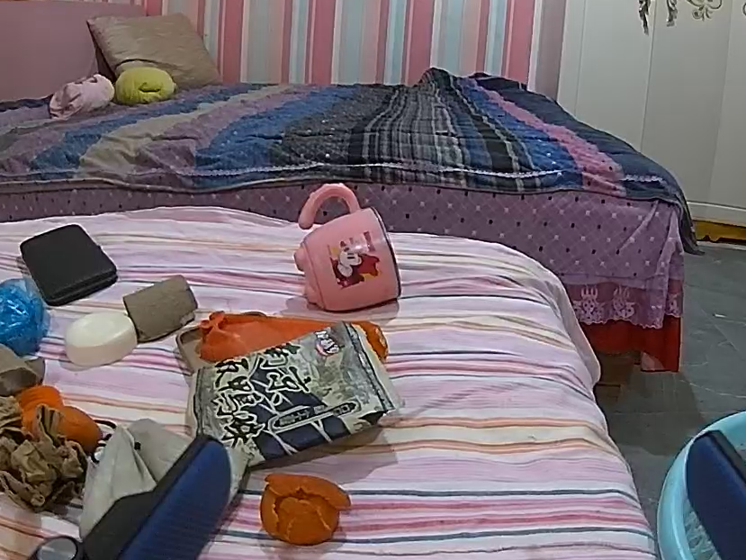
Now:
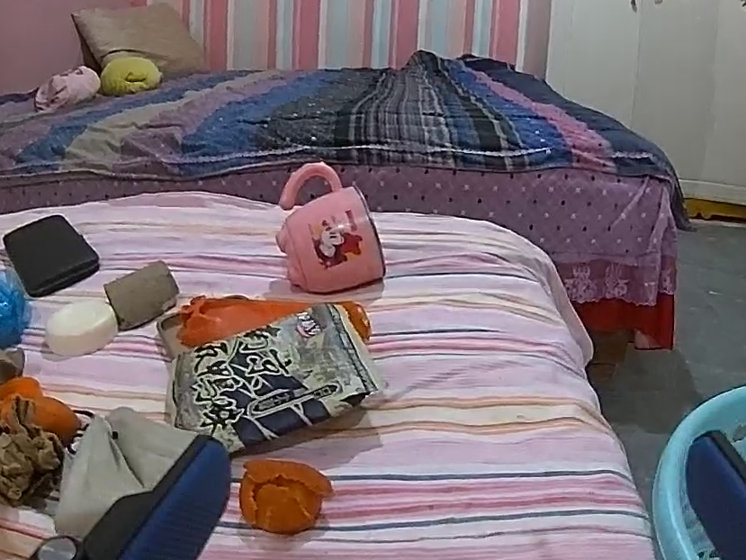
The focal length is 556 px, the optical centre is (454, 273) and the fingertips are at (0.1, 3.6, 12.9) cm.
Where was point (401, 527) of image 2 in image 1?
[416, 540]
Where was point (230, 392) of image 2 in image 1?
[251, 408]
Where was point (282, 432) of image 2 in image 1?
[302, 447]
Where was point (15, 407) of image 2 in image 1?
[40, 416]
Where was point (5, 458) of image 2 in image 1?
[28, 465]
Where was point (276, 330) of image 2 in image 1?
[296, 348]
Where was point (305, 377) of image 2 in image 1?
[324, 395]
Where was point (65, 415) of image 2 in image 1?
[87, 425]
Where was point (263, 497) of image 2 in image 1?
[285, 510]
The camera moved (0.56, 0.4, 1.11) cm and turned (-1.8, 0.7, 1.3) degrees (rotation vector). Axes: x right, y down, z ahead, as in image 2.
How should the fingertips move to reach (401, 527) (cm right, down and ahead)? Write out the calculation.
Same point in image 1: (416, 540)
Lens distortion: large, but it has little effect on this depth
Without the rotation = (416, 540) rotated by (1.8, -0.7, -1.3) degrees = (416, 520)
Disparity in x = 416 - 401 = 15 px
Pixels from centre = 416 - 454 = -38 px
Depth = (focal length * move right - pixels from centre * move ahead) / disparity = (556 * 0.56 - (-38) * 1.11) / 15 = (311.36 - (-42.18)) / 15 = 353.54 / 15 = 23.6 cm
Right of the camera ≈ -2.4 cm
Down from the camera ≈ 11.6 cm
Offset = (right, down, depth) - fingertips = (-2.4, 11.6, 23.6) - (0.1, 3.6, 12.9) = (-2.5, 8.0, 10.7) cm
Between the fingers? no
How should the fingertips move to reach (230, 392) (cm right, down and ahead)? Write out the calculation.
Same point in image 1: (251, 408)
Lens distortion: too large to triangulate
Depth by eye ≈ 27.7 cm
Right of the camera ≈ -12.0 cm
Down from the camera ≈ 6.4 cm
Offset = (right, down, depth) - fingertips = (-12.0, 6.4, 27.7) - (0.1, 3.6, 12.9) = (-12.1, 2.8, 14.8) cm
Between the fingers? no
